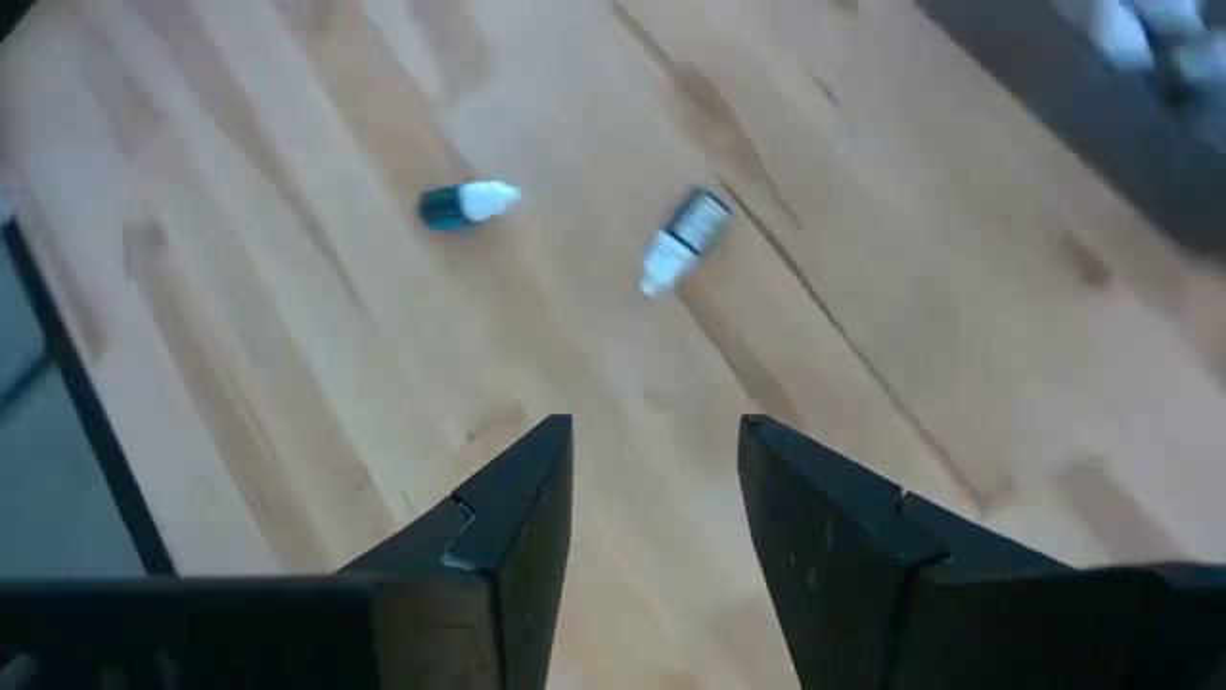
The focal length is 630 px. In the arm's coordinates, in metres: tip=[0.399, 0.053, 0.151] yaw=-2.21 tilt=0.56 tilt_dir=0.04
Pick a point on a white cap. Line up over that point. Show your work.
White cap: at (466, 204)
Going straight down, the gripper lands at: (776, 410)
Gap right in the image ≈ -0.134 m
Gap up in the image ≈ 0.093 m
Image right, in the arm's axes = (cos(yaw), sin(yaw)) = (cos(-2.21), sin(-2.21)) = (-0.597, -0.803)
Image up, in the arm's axes = (-sin(yaw), cos(yaw)) = (0.803, -0.597)
Move = gap right · image right + gap up · image up = -0.134 · (-0.597, -0.803) + 0.093 · (0.803, -0.597) = (0.155, 0.052) m
New position = tip + move = (0.399, 0.053) + (0.155, 0.052) = (0.554, 0.105) m
Length of the move = √(0.155² + 0.052²) = 0.163 m
Lined up to begin with (within 0.02 m)? 0.163 ≥ 0.02, so no
